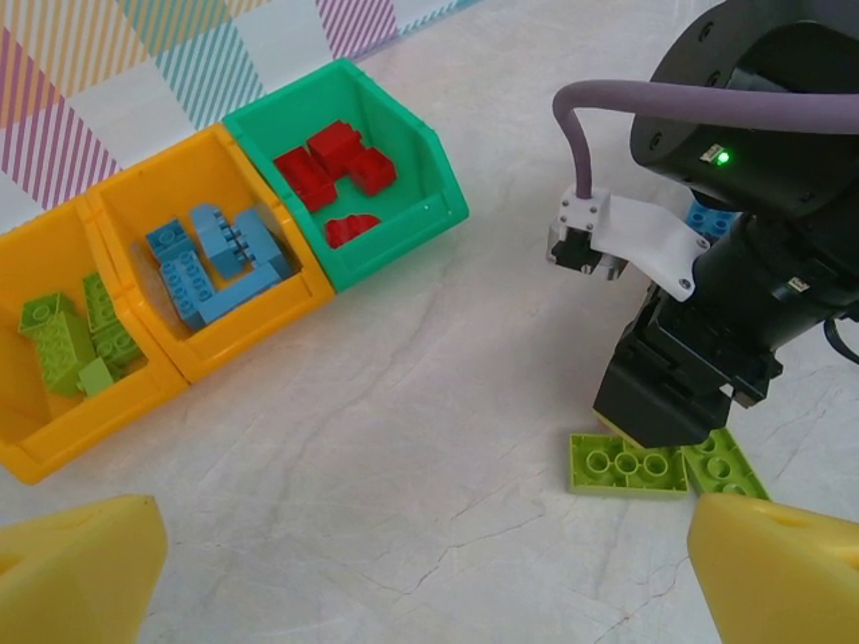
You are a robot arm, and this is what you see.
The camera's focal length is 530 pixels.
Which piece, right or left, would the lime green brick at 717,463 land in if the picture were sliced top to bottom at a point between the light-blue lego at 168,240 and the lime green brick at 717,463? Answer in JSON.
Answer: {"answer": "right"}
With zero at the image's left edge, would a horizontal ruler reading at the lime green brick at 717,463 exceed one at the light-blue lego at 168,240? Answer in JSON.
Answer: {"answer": "yes"}
